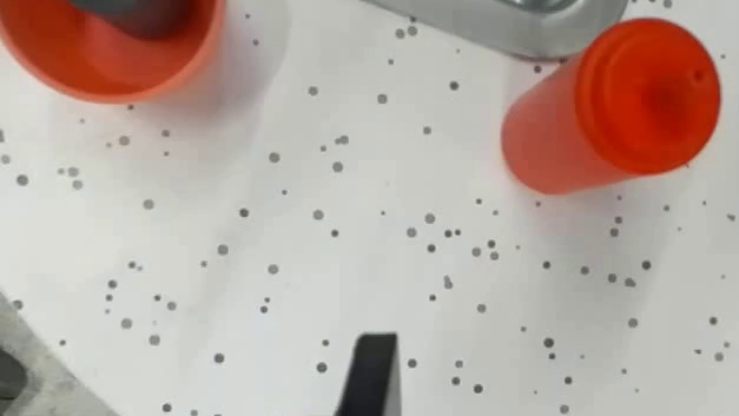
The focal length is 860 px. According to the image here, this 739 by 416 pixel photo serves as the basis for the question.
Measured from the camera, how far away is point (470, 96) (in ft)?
0.892

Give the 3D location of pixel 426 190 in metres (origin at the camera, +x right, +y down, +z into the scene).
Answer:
(0.018, -0.005, 0.272)

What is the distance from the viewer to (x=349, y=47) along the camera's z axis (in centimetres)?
27.1

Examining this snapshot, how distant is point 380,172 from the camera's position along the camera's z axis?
271 mm

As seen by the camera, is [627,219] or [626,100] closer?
[626,100]

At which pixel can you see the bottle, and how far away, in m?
[609, 113], 0.180 m

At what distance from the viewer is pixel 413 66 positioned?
272mm

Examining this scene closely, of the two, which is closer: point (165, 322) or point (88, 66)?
point (88, 66)

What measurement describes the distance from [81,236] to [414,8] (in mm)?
120

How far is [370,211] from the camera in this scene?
10.69 inches

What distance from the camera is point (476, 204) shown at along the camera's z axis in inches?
10.71

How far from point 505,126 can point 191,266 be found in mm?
105

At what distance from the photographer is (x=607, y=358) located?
27.3 cm

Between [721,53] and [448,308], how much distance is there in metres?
0.121

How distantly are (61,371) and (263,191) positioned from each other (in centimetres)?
61.5

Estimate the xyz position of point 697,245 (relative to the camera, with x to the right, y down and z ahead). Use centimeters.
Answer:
(10.7, 1.2, 27.2)

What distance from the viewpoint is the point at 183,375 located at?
0.887 ft
